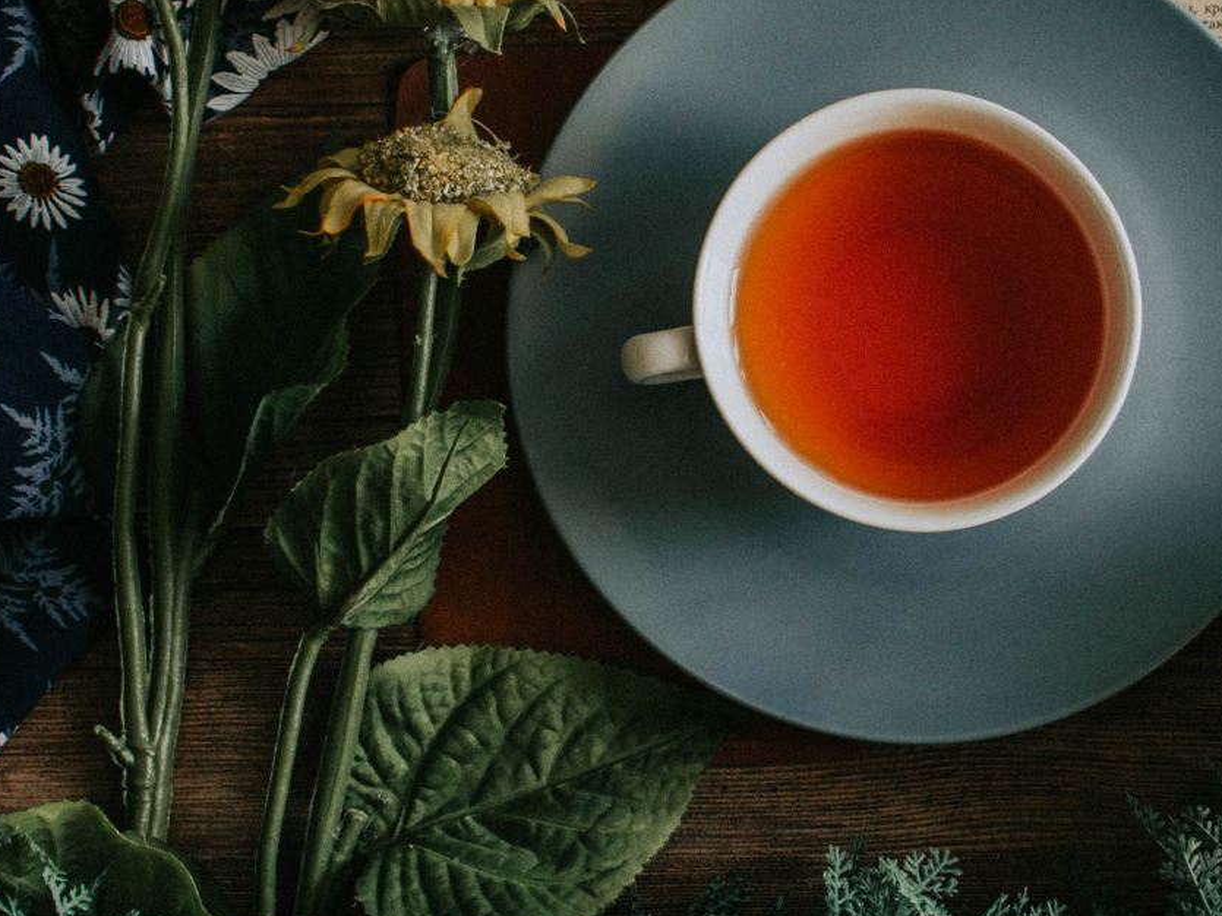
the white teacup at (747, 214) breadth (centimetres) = 9.2
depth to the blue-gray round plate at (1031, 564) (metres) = 0.570
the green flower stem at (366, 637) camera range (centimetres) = 57.7
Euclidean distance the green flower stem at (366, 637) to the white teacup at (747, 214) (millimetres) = 128
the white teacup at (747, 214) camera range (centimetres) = 55.2
